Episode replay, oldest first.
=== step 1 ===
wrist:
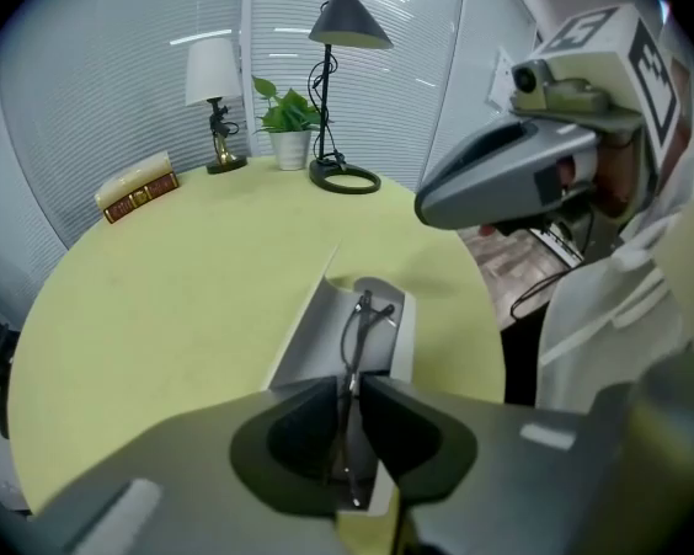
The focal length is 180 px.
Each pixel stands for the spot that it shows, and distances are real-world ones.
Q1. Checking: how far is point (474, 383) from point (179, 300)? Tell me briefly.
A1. Around 303 mm, point to point.

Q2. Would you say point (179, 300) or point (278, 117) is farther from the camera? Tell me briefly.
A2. Point (278, 117) sits farther back.

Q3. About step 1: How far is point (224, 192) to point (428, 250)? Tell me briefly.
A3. My estimate is 421 mm.

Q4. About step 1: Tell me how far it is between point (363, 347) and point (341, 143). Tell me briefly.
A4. Around 983 mm.

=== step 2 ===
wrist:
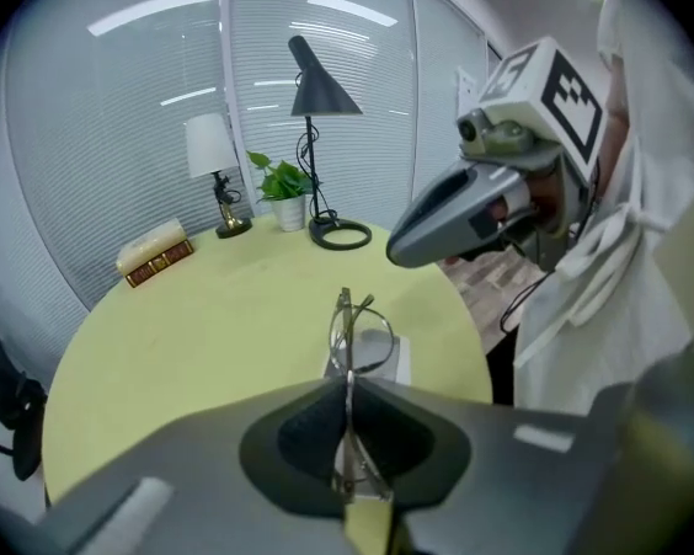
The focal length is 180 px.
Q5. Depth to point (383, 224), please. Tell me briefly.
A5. Depth: 1291 mm.

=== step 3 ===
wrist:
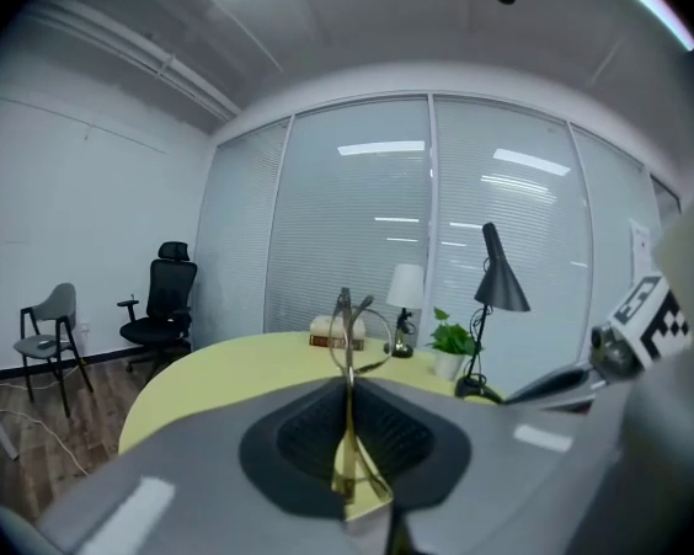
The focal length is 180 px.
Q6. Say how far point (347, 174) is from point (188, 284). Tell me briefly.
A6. It's about 1692 mm.

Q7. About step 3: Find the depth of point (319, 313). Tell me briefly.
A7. 1160 mm, roughly.

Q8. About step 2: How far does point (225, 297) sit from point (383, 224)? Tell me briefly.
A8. Roughly 1171 mm in a straight line.

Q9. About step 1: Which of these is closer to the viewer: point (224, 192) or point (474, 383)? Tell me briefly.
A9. Point (474, 383) is the nearer one.

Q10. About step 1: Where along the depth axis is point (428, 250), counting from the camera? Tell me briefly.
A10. Its depth is about 248 mm.

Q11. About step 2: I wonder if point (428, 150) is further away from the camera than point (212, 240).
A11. Yes

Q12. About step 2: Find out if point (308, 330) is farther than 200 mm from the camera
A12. Yes

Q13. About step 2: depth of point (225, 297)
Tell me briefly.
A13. It's about 311 mm away.

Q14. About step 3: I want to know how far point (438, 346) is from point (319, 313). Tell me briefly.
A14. About 774 mm, straight-line.

